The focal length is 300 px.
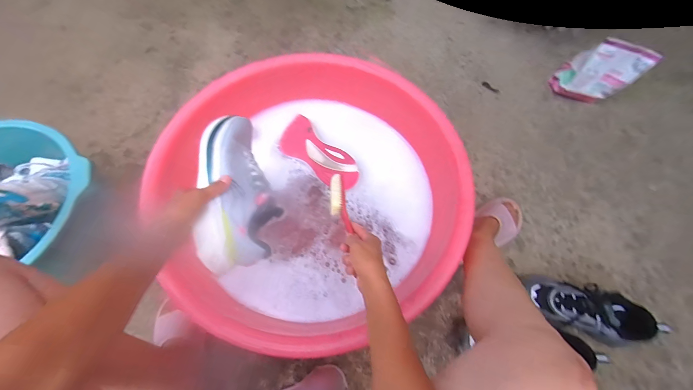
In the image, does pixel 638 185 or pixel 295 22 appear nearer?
pixel 638 185

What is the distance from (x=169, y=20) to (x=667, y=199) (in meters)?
1.663

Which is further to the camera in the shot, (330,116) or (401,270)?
(330,116)

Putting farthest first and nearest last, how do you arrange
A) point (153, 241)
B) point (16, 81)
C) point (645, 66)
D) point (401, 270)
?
point (16, 81) → point (645, 66) → point (401, 270) → point (153, 241)

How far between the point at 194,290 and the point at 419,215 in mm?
501

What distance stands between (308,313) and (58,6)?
144.1cm

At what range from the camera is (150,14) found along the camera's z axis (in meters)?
1.111

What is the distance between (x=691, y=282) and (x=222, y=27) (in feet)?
5.086

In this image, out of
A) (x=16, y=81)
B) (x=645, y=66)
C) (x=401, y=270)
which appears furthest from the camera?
(x=16, y=81)

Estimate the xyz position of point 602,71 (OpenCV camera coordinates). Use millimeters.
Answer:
(747, -361, 866)

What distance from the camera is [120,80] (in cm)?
96.2

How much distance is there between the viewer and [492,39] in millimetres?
1049

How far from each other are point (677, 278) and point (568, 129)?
0.471 meters

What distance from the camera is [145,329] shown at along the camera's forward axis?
2.371ft

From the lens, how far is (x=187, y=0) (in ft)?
3.762

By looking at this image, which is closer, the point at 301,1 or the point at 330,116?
the point at 330,116

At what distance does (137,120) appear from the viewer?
3.004 feet

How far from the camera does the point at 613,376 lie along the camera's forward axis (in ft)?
2.282

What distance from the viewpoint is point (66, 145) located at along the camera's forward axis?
2.007ft

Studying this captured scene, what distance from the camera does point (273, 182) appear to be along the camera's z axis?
2.505 feet

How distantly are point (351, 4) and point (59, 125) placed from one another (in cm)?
106.8

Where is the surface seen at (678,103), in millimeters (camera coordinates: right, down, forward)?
(1089, -299, 971)

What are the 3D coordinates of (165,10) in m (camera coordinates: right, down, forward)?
(-0.685, -0.696, 1.120)
